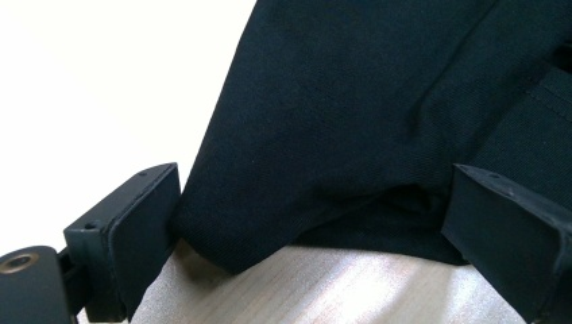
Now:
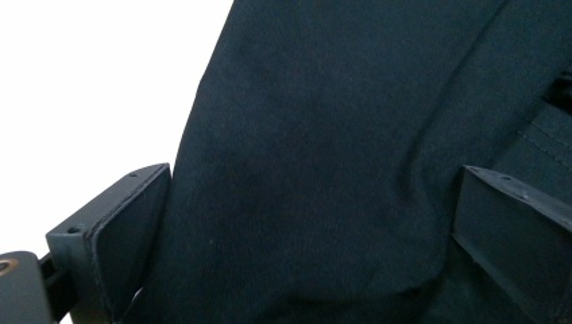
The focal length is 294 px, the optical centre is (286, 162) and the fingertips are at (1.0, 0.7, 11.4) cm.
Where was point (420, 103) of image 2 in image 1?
[434, 63]
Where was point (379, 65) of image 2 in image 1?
[399, 31]
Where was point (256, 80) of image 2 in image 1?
[289, 37]
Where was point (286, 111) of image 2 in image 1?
[316, 62]
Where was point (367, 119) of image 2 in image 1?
[387, 75]
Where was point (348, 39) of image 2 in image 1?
[372, 10]
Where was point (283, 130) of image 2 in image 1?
[313, 77]
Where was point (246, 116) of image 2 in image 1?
[280, 66]
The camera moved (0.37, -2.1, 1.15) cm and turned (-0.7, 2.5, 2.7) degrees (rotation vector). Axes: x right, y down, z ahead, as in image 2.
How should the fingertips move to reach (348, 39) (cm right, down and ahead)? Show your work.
Same point in image 1: (372, 10)
Lens distortion: small
Without the rotation = (372, 10) rotated by (0.7, -2.5, -2.7) degrees = (351, 4)
Parallax in y = 4 - 39 = -35 px
Pixels from centre = 4 - 162 = -158 px
Depth = (focal length × move down - pixels from centre × move ahead) / parallax = (294 × (-2.1) - (-158) × 1.15) / (-35) = (-617.4 - (-181.7)) / (-35) = -435.7 / (-35) = 12.4 cm
Right of the camera = (x - centre x) × depth / focal length = (348 - 286) × 12.4 / 294 = 2.6 cm
Down from the camera = (y - centre y) × depth / focal length = (39 - 162) × 12.4 / 294 = -5.2 cm
From the fingertips = (right, down, depth) - fingertips = (2.6, -5.2, 12.4) - (1.0, 0.7, 11.4) = (1.6, -5.9, 1.0) cm
Would closing now pinch that exact spot? no
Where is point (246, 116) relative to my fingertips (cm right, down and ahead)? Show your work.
Same point in image 1: (280, 66)
Lens distortion: small
Without the rotation = (280, 66) rotated by (0.7, -2.5, -2.7) degrees = (262, 62)
Parallax in y = 62 - 116 = -54 px
Pixels from centre = 62 - 162 = -100 px
Depth = (focal length × move down - pixels from centre × move ahead) / parallax = (294 × (-2.1) - (-100) × 1.15) / (-54) = (-617.4 - (-115)) / (-54) = -502.4 / (-54) = 9.3 cm
Right of the camera = (x - centre x) × depth / focal length = (246 - 286) × 9.3 / 294 = -1.3 cm
Down from the camera = (y - centre y) × depth / focal length = (116 - 162) × 9.3 / 294 = -1.5 cm
From the fingertips = (right, down, depth) - fingertips = (-1.3, -1.5, 9.3) - (1.0, 0.7, 11.4) = (-2.3, -2.2, -2.1) cm
Would closing now pinch that exact spot? no
